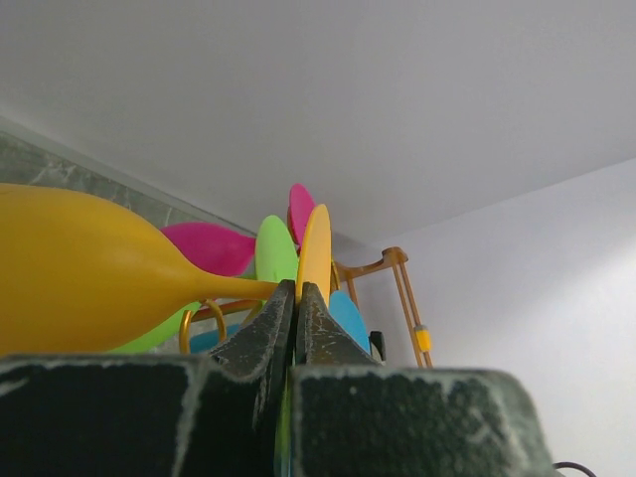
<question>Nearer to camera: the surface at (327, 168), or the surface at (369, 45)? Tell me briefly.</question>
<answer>It's the surface at (369, 45).</answer>
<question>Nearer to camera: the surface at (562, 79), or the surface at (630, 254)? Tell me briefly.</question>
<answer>It's the surface at (562, 79).</answer>
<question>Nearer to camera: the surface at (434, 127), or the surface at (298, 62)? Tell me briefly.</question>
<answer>It's the surface at (298, 62).</answer>
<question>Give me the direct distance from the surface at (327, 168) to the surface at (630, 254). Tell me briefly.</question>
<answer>About 68.2cm.</answer>
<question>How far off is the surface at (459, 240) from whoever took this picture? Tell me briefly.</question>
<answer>It's 97.8cm away.</answer>
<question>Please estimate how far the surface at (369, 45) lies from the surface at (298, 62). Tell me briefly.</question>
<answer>I get 8.9cm.</answer>
